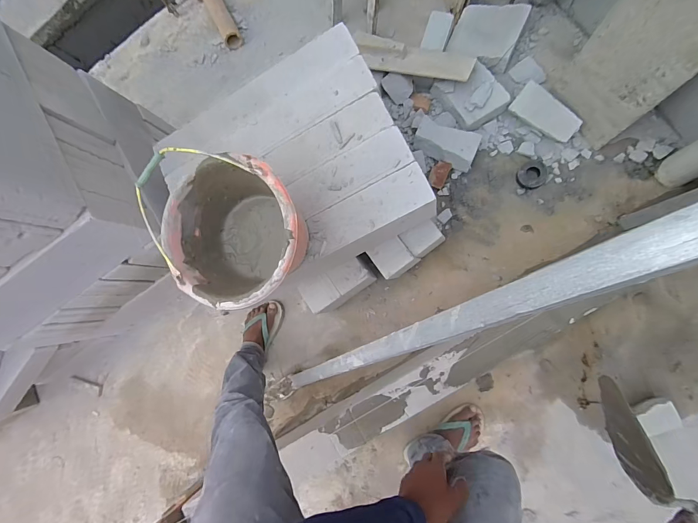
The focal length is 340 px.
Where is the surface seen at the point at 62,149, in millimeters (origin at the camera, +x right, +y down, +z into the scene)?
(-618, -241, 735)

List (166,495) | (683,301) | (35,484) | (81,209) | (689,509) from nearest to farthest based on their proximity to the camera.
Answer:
1. (689,509)
2. (81,209)
3. (683,301)
4. (166,495)
5. (35,484)

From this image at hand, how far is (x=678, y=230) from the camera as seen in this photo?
227 mm

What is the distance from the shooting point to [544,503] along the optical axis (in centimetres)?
101.9

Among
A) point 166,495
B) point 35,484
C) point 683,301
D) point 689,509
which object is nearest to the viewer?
point 689,509

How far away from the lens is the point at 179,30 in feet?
4.372

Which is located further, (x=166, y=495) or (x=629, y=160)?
(x=166, y=495)

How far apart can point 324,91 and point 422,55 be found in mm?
439

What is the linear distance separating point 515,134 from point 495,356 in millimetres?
681

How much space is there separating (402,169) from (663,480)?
2.041 feet

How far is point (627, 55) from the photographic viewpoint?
80.5 cm

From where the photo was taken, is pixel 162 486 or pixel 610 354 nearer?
pixel 610 354

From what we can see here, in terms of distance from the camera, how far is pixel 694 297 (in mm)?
929

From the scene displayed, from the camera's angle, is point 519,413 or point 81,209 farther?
point 519,413

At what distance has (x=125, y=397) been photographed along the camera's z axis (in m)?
1.283

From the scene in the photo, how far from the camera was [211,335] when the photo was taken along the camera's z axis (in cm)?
122.2

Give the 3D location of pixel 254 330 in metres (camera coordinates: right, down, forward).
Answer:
(-0.319, 0.234, 1.147)

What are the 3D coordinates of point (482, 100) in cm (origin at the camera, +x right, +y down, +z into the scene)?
(39.8, -48.0, 101.7)

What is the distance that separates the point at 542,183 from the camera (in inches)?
40.54

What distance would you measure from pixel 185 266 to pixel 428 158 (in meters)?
0.795

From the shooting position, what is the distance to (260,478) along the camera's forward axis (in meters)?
0.597

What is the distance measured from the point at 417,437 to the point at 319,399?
0.334 m

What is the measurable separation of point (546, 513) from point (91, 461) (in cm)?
161.5
